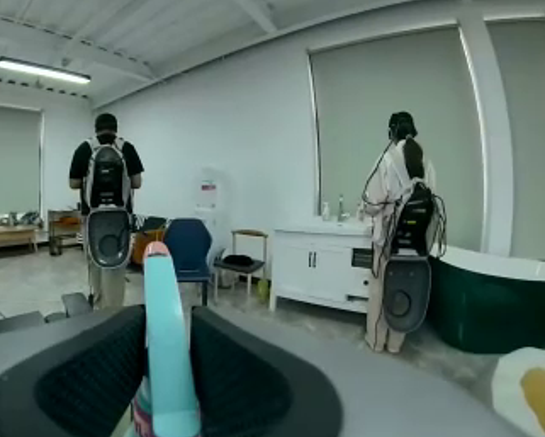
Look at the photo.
Estimate how far from the lens the spot at pixel (274, 92) is. No need to be exact. Reply in plain English. Answer: Along the camera's viewing axis, the spot at pixel (274, 92) is 9 ft out.
Tell me the distance between the camera and the spot at pixel (342, 138). No need to be exact. Reply in plain English. Answer: Relative to the camera, the spot at pixel (342, 138) sits at a depth of 8 ft.
What distance is there between the spot at pixel (56, 60) and the spot at pixel (274, 92)? No need to be exact. Reply in plain English. Answer: The direct distance between the spot at pixel (56, 60) and the spot at pixel (274, 92) works out to 9 ft.
I want to know how far the spot at pixel (102, 17) is from the spot at pixel (248, 269). No need to be exact. Reply in plain English. Answer: The segment joining the spot at pixel (102, 17) and the spot at pixel (248, 269) has a length of 9 ft.
Distance from camera: which is greater, the spot at pixel (238, 63) or the spot at pixel (396, 53)? Reply in plain English. Answer: Checking the spot at pixel (238, 63) against the spot at pixel (396, 53), the farther from the camera turns out to be the spot at pixel (238, 63).
Depth estimate for the spot at pixel (248, 269), please. No need to be exact. Reply in plain English. Answer: The spot at pixel (248, 269) appears at a camera distance of 7 ft.
